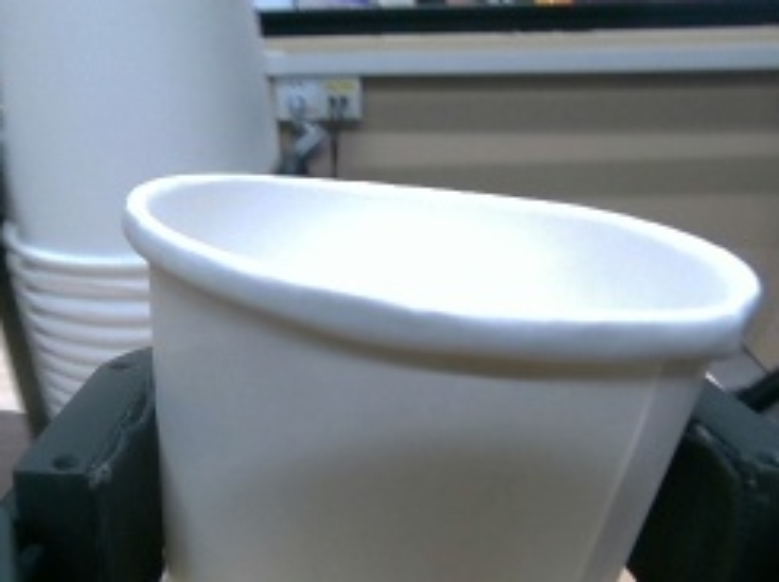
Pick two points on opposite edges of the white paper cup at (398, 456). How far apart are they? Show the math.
Real span ≈ 5.0 cm
Endpoints: (163, 456), (669, 456)
Apparent span = 669 - 163 = 506 px
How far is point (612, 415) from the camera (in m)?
0.057
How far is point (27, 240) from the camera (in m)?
0.162
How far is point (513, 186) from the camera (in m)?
1.426
